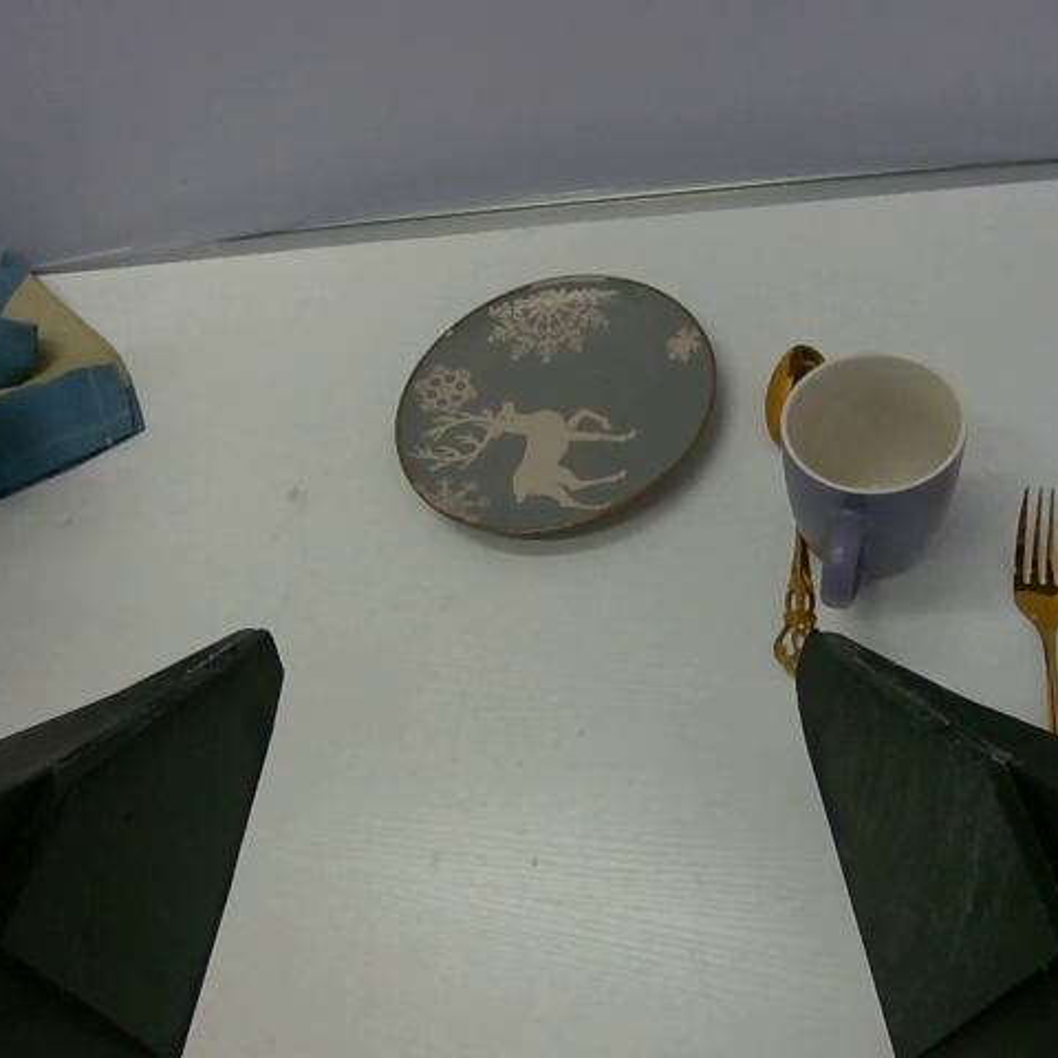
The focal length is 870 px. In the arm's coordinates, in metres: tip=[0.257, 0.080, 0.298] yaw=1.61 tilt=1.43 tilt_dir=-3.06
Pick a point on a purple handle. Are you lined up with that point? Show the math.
Purple handle: at (840, 578)
Going straight down, the gripper lands at: (710, 917)
Error right in the picture ≈ 0.076 m
Error up in the picture ≈ 0.122 m
Picture right, in the arm's axes = (cos(yaw), sin(yaw)) = (cos(1.61), sin(1.61)) = (-0.039, 0.999)
Picture up, in the arm's axes = (-sin(yaw), cos(yaw)) = (-0.999, -0.039)
Move = error right × picture right + error up × picture up = 0.076 × (-0.039, 0.999) + 0.122 × (-0.999, -0.039) = (-0.125, 0.071) m
Target = tip + move = (0.257, 0.080) + (-0.125, 0.071) = (0.132, 0.151) m
Length of the move = √((-0.125)² + 0.071²) = 0.144 m
Lined up (within 0.02 m)? 0.144 ≥ 0.02, so no
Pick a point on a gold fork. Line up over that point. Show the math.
Gold fork: at (1048, 538)
Going straight down, the gripper lands at: (710, 917)
Error right in the picture ≈ 0.187 m
Error up in the picture ≈ 0.170 m
Picture right, in the arm's axes = (cos(yaw), sin(yaw)) = (cos(1.61), sin(1.61)) = (-0.039, 0.999)
Picture up, in the arm's axes = (-sin(yaw), cos(yaw)) = (-0.999, -0.039)
Move = error right × picture right + error up × picture up = 0.187 × (-0.039, 0.999) + 0.170 × (-0.999, -0.039) = (-0.177, 0.180) m
Target = tip + move = (0.257, 0.080) + (-0.177, 0.180) = (0.080, 0.260) m
Length of the move = √((-0.177)² + 0.180²) = 0.252 m
Lined up already (within 0.02 m)? 0.252 ≥ 0.02, so no
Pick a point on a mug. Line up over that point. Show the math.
Mug: at (871, 424)
Going straight down, the gripper lands at: (710, 917)
Error right in the picture ≈ 0.105 m
Error up in the picture ≈ 0.205 m
Picture right, in the arm's axes = (cos(yaw), sin(yaw)) = (cos(1.61), sin(1.61)) = (-0.039, 0.999)
Picture up, in the arm's axes = (-sin(yaw), cos(yaw)) = (-0.999, -0.039)
Move = error right × picture right + error up × picture up = 0.105 × (-0.039, 0.999) + 0.205 × (-0.999, -0.039) = (-0.209, 0.097) m
Target = tip + move = (0.257, 0.080) + (-0.209, 0.097) = (0.048, 0.177) m
Length of the move = √((-0.209)² + 0.097²) = 0.230 m
Lined up already (within 0.02 m)? 0.230 ≥ 0.02, so no
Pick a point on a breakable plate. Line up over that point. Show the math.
Breakable plate: at (556, 406)
Going straight down, the gripper lands at: (710, 917)
Error right in the picture ≈ -0.069 m
Error up in the picture ≈ 0.309 m
Picture right, in the arm's axes = (cos(yaw), sin(yaw)) = (cos(1.61), sin(1.61)) = (-0.039, 0.999)
Picture up, in the arm's axes = (-sin(yaw), cos(yaw)) = (-0.999, -0.039)
Move = error right × picture right + error up × picture up = -0.069 × (-0.039, 0.999) + 0.309 × (-0.999, -0.039) = (-0.306, -0.081) m
Target = tip + move = (0.257, 0.080) + (-0.306, -0.081) = (-0.049, -0.001) m
Length of the move = √((-0.306)² + (-0.081)²) = 0.317 m
Lined up already (within 0.02 m)? 0.317 ≥ 0.02, so no
